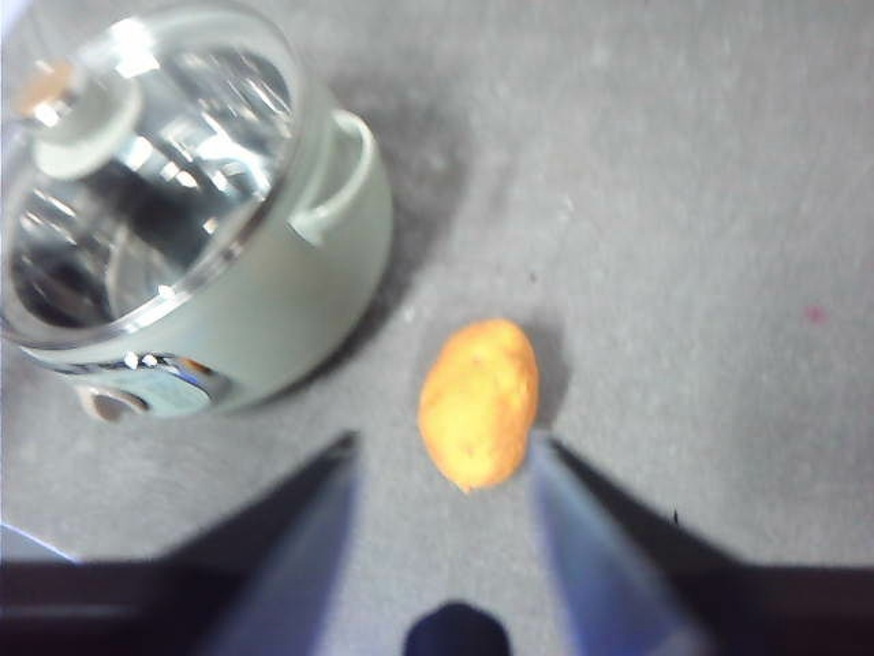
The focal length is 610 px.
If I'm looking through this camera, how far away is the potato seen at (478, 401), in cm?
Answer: 32.0
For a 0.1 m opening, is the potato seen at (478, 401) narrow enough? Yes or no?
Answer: Yes.
